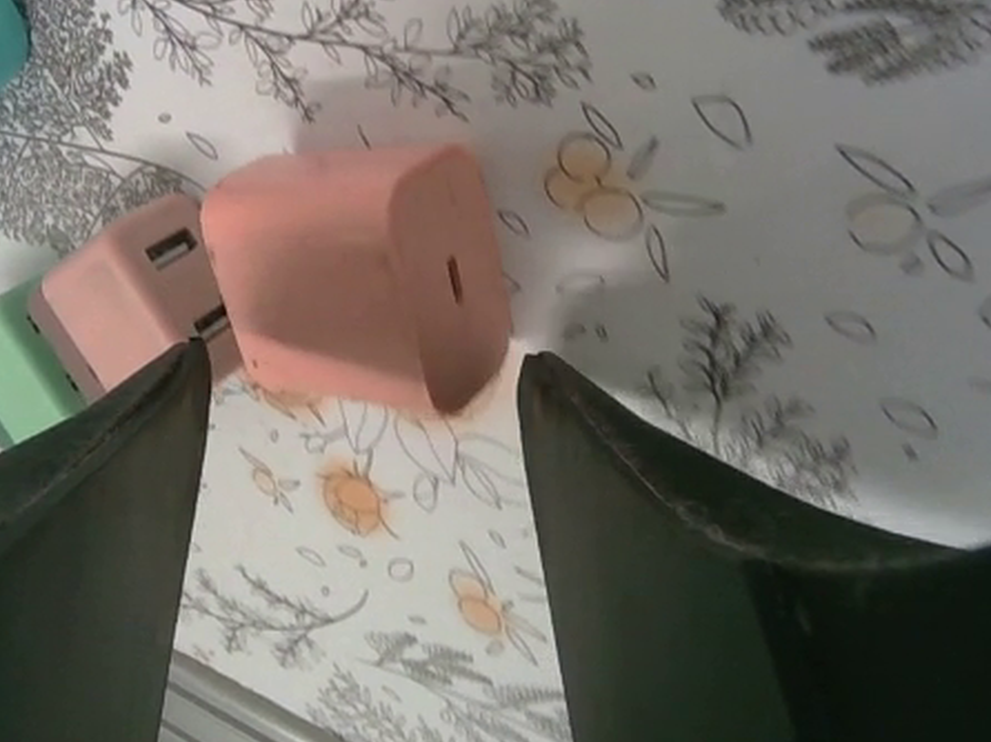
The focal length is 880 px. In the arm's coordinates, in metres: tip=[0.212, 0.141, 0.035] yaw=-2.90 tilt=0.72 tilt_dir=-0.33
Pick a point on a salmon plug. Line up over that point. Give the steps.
Salmon plug: pixel (361, 267)
Where the gripper would land: (363, 366)
Offset right in the picture ≈ 0.004 m
Offset up in the picture ≈ 0.024 m
Picture right, in the arm's axes = (cos(yaw), sin(yaw)) = (cos(-2.90), sin(-2.90)) = (-0.971, -0.239)
Picture up, in the arm's axes = (-sin(yaw), cos(yaw)) = (0.239, -0.971)
Move = offset right * picture right + offset up * picture up = 0.004 * (-0.971, -0.239) + 0.024 * (0.239, -0.971) = (0.002, -0.024) m
Goal = tip + move = (0.212, 0.141) + (0.002, -0.024) = (0.214, 0.117) m
Distance to move = sqrt(0.002^2 + (-0.024)^2) = 0.024 m
Lined up already (within 0.02 m)? 0.024 >= 0.02, so no
